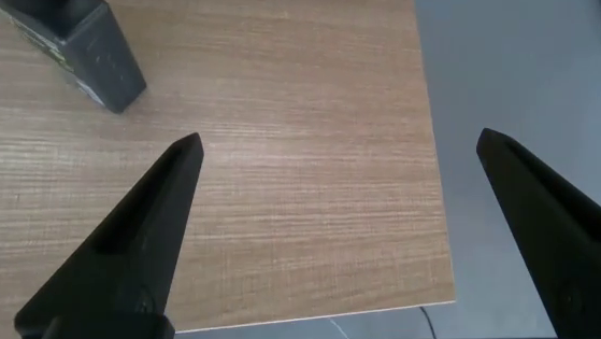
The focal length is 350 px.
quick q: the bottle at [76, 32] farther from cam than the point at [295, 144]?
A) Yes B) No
B
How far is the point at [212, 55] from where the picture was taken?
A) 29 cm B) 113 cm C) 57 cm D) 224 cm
A
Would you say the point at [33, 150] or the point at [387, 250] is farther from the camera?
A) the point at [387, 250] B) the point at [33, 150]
A
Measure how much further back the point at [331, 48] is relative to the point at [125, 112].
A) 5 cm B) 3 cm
A
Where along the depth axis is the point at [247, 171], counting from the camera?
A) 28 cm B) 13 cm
A
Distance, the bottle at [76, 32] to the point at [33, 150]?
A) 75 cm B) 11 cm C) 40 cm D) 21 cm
B
